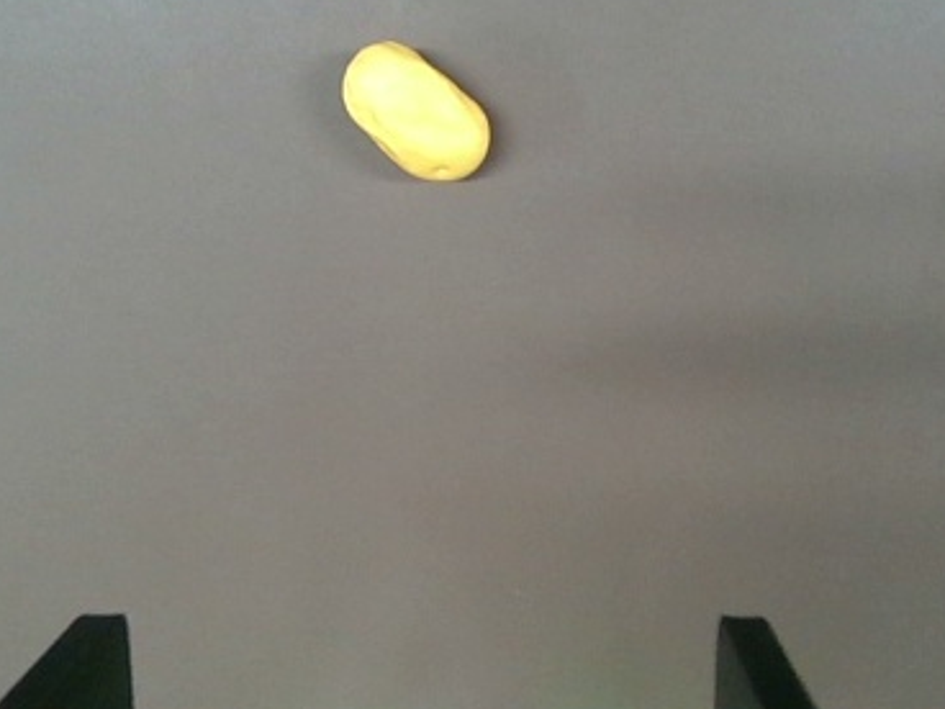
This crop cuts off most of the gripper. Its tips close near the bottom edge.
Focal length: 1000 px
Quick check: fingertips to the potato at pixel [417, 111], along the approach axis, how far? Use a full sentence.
In the pointing direction, the distance still to close between the jaws and the potato at pixel [417, 111] is 38.9cm.

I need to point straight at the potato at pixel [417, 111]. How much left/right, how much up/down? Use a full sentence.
To face the potato at pixel [417, 111] head-on, the hand should translate 2.9cm left and 13.4cm up.

